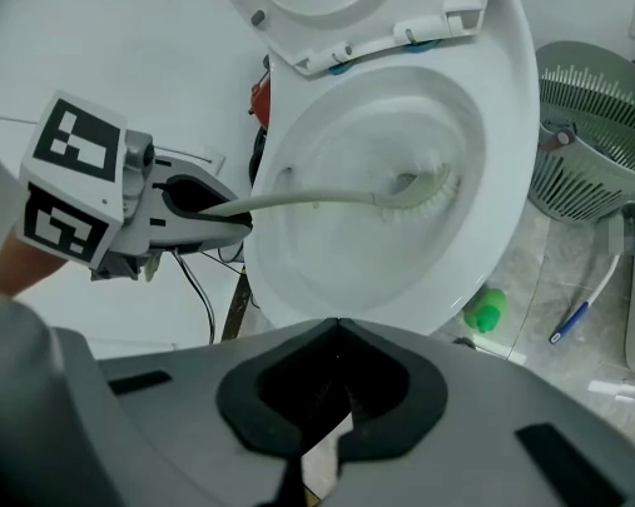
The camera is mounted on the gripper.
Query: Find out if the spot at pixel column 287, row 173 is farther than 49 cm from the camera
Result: nope
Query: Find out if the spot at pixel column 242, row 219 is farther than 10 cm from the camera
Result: yep
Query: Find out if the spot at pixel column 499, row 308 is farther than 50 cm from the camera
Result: nope
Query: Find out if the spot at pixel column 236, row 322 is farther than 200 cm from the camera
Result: nope
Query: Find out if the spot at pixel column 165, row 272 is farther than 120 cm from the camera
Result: nope
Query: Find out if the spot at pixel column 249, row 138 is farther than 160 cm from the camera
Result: nope
